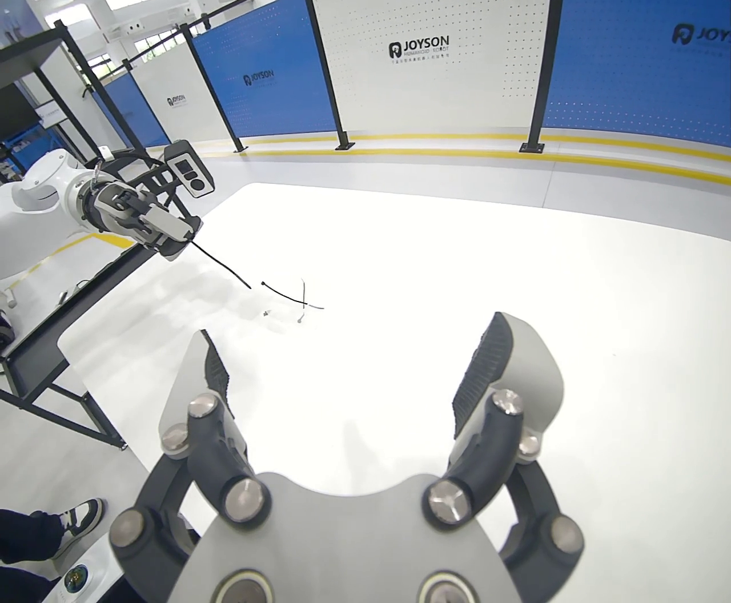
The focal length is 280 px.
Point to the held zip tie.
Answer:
(219, 265)

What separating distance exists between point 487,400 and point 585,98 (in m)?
1.987

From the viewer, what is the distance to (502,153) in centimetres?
158.2

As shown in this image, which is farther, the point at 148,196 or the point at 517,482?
the point at 148,196

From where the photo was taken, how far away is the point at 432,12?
4.334ft

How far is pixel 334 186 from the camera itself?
1.836 metres

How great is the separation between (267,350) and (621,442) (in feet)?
1.237

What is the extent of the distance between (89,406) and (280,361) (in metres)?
1.059

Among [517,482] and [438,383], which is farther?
[438,383]

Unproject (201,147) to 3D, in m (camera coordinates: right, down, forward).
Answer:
(-1.788, -1.847, 3.165)

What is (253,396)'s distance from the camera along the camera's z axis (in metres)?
0.332

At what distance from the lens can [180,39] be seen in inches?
94.81

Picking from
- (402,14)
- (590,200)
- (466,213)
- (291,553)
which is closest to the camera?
(291,553)

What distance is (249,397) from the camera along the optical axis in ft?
1.088

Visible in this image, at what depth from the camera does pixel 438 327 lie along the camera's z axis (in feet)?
1.087

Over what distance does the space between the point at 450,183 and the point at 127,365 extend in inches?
65.56

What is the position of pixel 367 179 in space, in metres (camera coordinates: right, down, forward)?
(0.088, -0.821, 1.808)

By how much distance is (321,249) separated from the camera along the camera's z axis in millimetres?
486
